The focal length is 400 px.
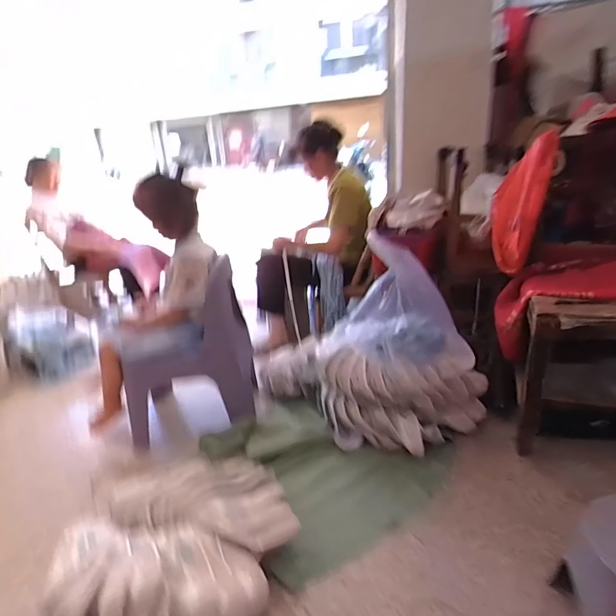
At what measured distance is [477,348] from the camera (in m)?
1.40

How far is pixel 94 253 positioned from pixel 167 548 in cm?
185.4

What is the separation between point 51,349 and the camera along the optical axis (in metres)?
1.77

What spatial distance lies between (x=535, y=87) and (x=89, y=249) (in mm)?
2235

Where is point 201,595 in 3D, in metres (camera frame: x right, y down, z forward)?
(-0.205, 0.552, 0.778)

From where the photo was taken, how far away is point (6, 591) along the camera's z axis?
927 mm

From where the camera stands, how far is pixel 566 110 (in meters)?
1.44

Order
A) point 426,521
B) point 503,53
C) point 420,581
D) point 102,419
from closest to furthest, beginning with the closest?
point 420,581 < point 426,521 < point 102,419 < point 503,53

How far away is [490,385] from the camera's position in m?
1.33

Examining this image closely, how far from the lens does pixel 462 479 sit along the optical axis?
1.10 meters

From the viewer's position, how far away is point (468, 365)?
1.22 metres

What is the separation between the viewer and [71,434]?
4.640ft

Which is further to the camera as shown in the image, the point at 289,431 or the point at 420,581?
the point at 289,431

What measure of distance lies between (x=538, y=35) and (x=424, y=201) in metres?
0.92

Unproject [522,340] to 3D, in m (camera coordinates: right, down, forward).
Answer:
(0.601, 0.091, 1.136)

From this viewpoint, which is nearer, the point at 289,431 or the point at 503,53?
the point at 289,431

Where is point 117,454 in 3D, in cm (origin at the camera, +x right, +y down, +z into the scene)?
(-60.7, 46.6, 129.1)

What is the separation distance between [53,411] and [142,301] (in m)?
0.86

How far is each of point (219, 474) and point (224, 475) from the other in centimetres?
1.3

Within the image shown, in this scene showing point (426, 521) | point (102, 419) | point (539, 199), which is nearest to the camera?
point (426, 521)

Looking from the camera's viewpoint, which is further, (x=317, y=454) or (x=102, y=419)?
(x=102, y=419)

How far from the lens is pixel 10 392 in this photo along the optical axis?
1655mm

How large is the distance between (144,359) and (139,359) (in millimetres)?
14
